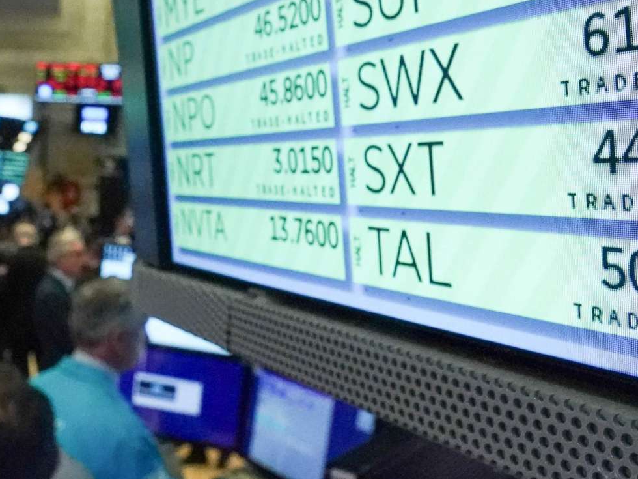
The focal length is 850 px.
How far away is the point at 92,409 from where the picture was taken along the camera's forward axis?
238cm

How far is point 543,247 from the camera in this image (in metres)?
0.73

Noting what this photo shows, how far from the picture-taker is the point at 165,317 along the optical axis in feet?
4.50

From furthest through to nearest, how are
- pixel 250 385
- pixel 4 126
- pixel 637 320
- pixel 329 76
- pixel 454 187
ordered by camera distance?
pixel 4 126, pixel 250 385, pixel 329 76, pixel 454 187, pixel 637 320

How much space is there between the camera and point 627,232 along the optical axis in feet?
2.18

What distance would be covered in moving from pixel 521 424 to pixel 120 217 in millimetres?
11030

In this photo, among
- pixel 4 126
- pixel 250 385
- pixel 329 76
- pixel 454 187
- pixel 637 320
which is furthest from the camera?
pixel 4 126

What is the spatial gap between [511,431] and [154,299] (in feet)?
2.65

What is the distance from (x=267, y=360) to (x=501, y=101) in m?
0.47

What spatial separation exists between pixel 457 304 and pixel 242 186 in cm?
43

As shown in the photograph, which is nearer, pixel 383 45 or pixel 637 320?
pixel 637 320

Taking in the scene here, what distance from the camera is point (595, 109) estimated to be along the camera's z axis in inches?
26.4

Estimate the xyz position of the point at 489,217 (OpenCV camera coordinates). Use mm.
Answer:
(138, -21, 772)

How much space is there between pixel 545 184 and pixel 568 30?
118mm

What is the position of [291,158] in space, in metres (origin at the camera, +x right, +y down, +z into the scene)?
(-0.04, -0.10, 1.04)

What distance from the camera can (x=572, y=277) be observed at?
2.31 ft

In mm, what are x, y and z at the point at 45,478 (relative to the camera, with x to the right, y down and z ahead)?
(-615, 542, 1871)

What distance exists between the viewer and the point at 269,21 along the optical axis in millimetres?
1031

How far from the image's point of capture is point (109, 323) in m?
2.63

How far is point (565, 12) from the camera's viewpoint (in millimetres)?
683

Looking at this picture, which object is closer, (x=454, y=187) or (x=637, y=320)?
(x=637, y=320)

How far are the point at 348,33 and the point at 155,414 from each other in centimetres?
270
